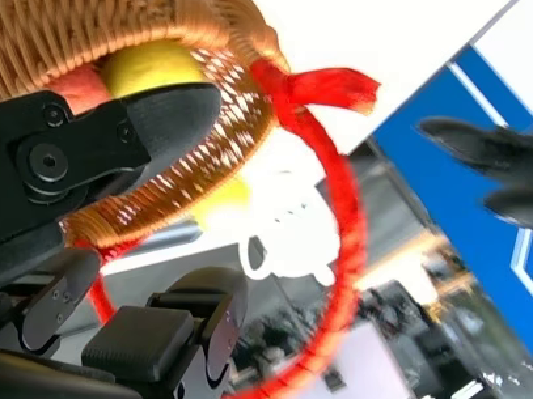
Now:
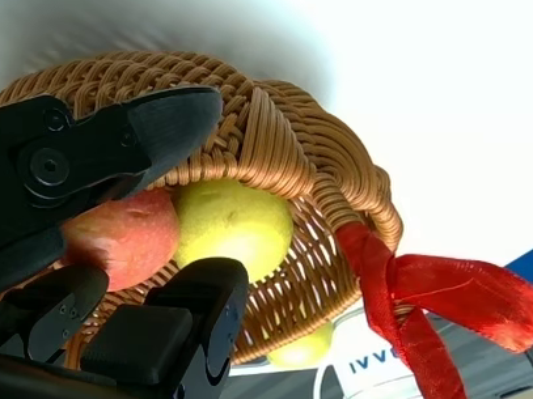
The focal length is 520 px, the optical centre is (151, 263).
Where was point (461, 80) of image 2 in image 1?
out of view
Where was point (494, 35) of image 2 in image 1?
out of view
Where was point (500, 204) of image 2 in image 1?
[370, 59]
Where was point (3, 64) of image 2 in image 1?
out of view
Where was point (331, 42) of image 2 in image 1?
out of view
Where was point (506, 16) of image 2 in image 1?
out of view
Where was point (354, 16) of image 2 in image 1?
out of view
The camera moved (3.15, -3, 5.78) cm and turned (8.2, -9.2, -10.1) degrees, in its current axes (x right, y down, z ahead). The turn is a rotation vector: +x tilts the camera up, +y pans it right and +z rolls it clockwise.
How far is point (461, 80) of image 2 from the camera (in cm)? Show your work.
In image 1: out of view, so can't triangulate
Depth by eye: about 24.8 cm
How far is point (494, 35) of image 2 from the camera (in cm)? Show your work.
In image 1: out of view, so can't triangulate
Depth by eye: about 22.8 cm
